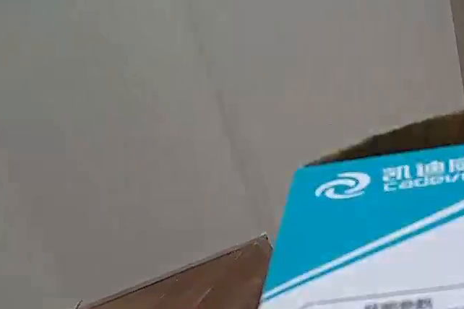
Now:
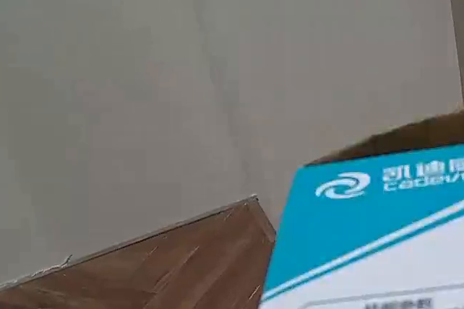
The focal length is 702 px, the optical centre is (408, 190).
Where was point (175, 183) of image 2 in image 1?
[185, 224]
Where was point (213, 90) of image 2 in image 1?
[221, 131]
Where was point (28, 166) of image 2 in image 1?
[38, 212]
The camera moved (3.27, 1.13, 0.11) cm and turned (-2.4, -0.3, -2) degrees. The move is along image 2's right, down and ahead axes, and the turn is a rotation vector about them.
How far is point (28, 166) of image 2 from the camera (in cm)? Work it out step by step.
Same point in image 1: (38, 212)
Lens distortion: too large to triangulate
Estimated depth ≈ 146.3 cm
